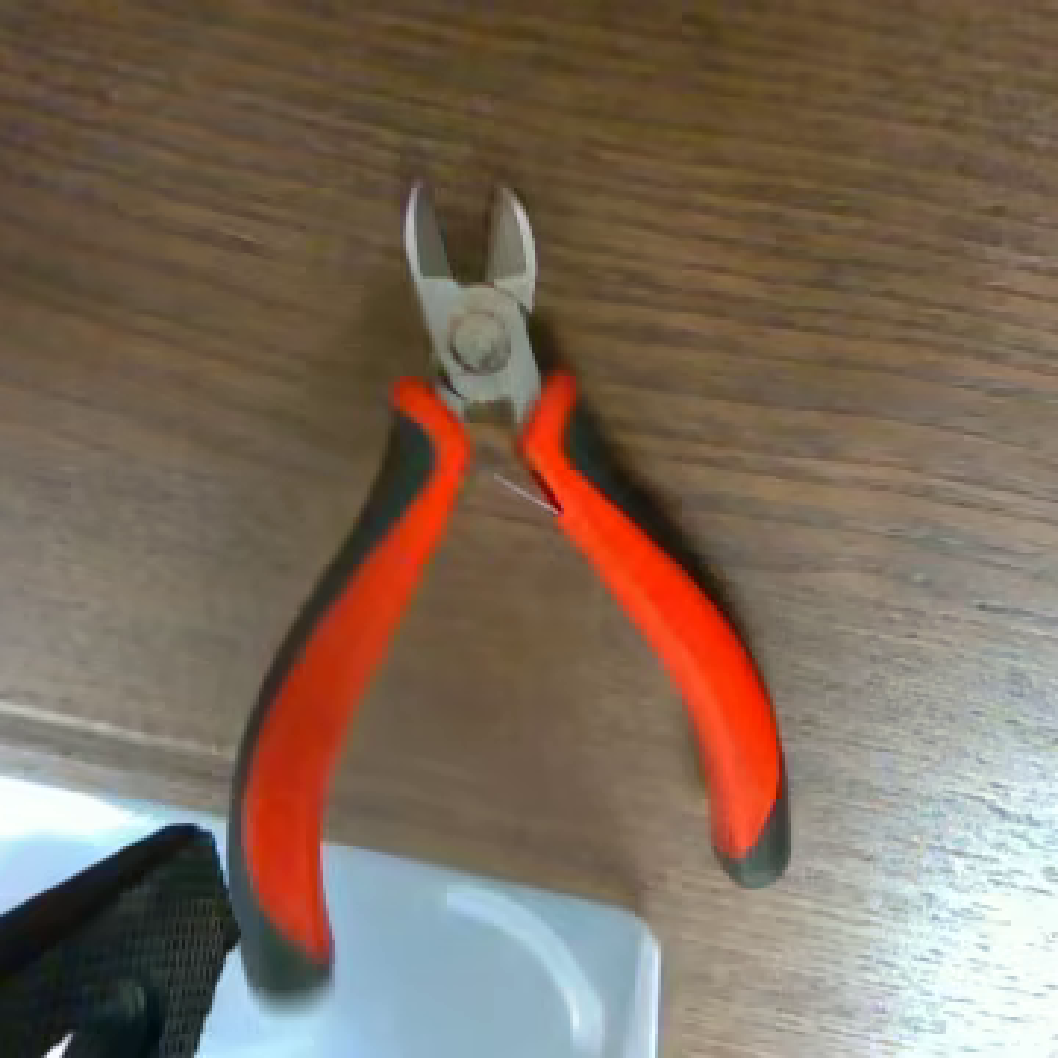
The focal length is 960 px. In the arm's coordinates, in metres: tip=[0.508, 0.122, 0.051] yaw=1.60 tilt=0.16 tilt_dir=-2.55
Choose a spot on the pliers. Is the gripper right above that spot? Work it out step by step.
Pliers: at (477, 312)
Going straight down, the gripper lands at: (701, 667)
Offset right in the picture ≈ -0.032 m
Offset up in the picture ≈ 0.050 m
Picture right, in the arm's axes = (cos(yaw), sin(yaw)) = (cos(1.60), sin(1.60)) = (-0.029, 1.000)
Picture up, in the arm's axes = (-sin(yaw), cos(yaw)) = (-1.000, -0.029)
Move = offset right * picture right + offset up * picture up = -0.032 * (-0.029, 1.000) + 0.050 * (-1.000, -0.029) = (-0.049, -0.033) m
Goal = tip + move = (0.508, 0.122) + (-0.049, -0.033) = (0.459, 0.089) m
Length of the move = sqrt((-0.049)^2 + (-0.033)^2) = 0.059 m
Lined up (within 0.02 m)? 0.059 >= 0.02, so no
